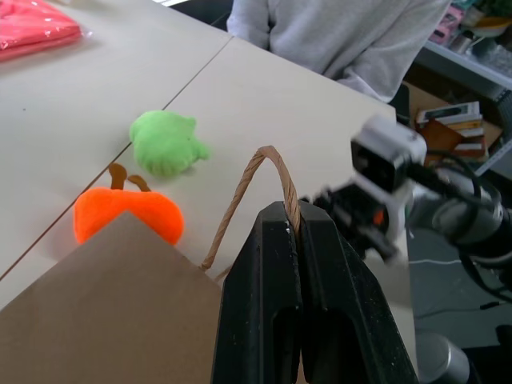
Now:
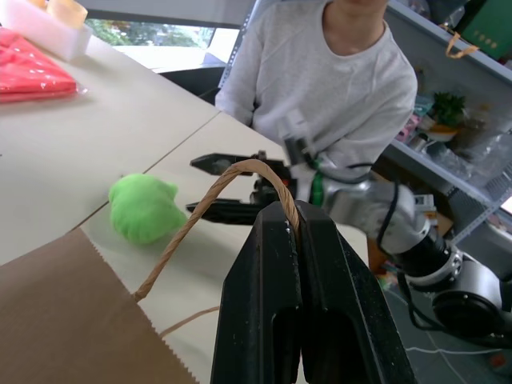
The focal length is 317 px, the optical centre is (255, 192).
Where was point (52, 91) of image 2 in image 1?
[58, 38]
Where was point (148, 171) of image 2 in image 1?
[167, 107]
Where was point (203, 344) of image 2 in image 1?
hidden
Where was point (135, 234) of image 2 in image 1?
[160, 170]
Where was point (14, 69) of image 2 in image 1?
[16, 20]
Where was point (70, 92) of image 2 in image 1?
[76, 37]
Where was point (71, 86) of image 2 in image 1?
[75, 30]
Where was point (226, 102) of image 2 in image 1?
[238, 25]
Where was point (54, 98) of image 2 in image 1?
[61, 46]
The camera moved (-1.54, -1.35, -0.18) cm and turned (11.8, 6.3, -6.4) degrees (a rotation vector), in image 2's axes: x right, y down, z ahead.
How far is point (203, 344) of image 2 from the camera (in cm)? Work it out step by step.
Match in image 1: hidden, so can't triangulate
Estimated depth ≈ 30.2 cm
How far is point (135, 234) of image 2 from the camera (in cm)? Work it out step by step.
Match in image 1: (160, 170)
Lens distortion: small
Without the rotation = (160, 170) rotated by (-11.8, -6.3, 6.4) degrees = (120, 223)
Parallax in x = 120 − 135 = -15 px
Pixels from centre = 120 − 255 = -135 px
Depth = (focal length × move right − pixels from centre × move ahead) / parallax = (317 × (-1.54) − (-135) × (-0.18)) / (-15) = (-488.18 − 24.3) / (-15) = -512.48 / (-15) = 34.2 cm
